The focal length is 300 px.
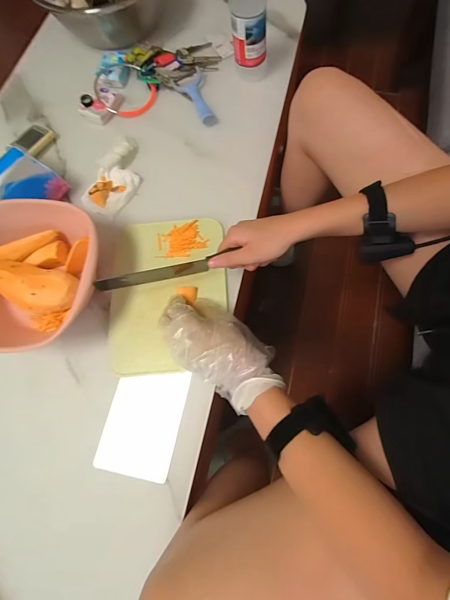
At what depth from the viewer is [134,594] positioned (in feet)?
1.45

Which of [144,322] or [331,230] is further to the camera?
[144,322]

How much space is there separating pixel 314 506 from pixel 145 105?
0.71 meters

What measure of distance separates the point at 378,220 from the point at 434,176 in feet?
0.25

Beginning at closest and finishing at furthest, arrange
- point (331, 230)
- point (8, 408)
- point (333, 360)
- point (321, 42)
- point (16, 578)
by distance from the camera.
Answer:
point (331, 230) → point (16, 578) → point (8, 408) → point (333, 360) → point (321, 42)

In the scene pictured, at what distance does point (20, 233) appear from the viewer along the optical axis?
19.30 inches

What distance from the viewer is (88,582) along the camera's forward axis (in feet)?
1.43

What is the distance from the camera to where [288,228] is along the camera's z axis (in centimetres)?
37.4

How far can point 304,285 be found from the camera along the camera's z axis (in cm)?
82.1

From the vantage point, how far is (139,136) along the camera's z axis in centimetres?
57.0

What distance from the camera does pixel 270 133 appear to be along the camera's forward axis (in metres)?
0.58

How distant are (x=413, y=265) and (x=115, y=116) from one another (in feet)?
1.98

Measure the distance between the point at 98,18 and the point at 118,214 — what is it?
40.9cm

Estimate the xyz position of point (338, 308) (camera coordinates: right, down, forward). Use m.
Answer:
(0.313, 0.015, 0.810)

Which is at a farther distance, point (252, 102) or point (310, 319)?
point (310, 319)

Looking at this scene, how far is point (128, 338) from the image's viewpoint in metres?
0.49

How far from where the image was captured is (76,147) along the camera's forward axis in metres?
0.58

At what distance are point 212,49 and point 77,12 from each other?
26.5cm

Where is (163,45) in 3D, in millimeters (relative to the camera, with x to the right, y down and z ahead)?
(-135, -570, 611)

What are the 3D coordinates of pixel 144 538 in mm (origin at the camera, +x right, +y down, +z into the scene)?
(-104, 313, 466)

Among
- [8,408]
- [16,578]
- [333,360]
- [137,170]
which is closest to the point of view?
[16,578]

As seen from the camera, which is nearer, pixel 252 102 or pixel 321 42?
pixel 252 102

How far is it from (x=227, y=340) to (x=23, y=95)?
2.308 ft
